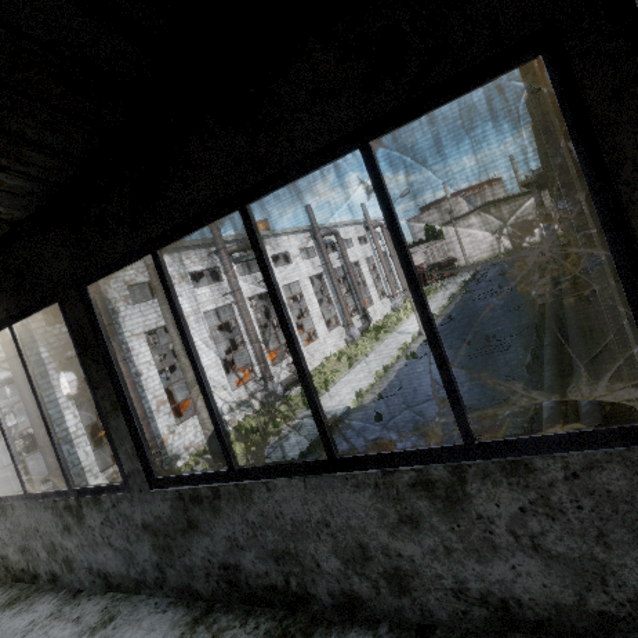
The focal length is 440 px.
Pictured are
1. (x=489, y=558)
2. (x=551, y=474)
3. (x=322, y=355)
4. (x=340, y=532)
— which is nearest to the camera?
(x=551, y=474)

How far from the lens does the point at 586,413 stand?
1096cm

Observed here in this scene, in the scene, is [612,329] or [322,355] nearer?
[612,329]

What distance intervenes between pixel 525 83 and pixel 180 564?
7.70 metres

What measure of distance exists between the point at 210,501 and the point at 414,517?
4.33 feet

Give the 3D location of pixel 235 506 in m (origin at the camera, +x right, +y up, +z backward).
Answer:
(-0.51, -1.12, -2.74)

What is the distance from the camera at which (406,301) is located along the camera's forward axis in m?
54.1

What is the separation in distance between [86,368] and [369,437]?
15562 millimetres

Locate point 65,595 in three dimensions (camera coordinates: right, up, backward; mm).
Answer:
(-2128, -2301, -3820)

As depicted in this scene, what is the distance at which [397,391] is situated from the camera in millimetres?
21718

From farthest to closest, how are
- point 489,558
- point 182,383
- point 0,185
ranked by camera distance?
point 182,383, point 0,185, point 489,558

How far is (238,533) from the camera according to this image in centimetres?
279

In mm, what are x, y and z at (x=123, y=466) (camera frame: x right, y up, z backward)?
(-1386, -1027, -3171)

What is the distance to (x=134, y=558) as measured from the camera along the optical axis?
337 cm

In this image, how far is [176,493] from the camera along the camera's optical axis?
9.75 ft

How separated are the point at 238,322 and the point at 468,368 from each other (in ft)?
48.0

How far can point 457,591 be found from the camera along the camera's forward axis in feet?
7.17

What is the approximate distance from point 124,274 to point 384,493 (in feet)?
74.6

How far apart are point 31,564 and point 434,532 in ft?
13.0

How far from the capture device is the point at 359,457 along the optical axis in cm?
228

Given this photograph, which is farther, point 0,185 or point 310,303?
point 310,303

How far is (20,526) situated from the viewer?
411cm

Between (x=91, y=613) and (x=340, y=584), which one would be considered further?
(x=91, y=613)
